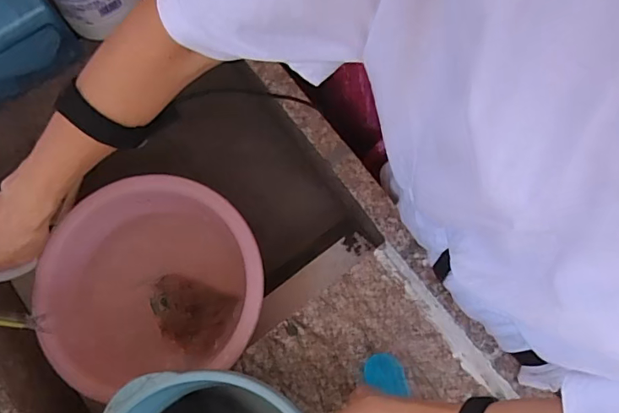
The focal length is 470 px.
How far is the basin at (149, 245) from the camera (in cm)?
74.5
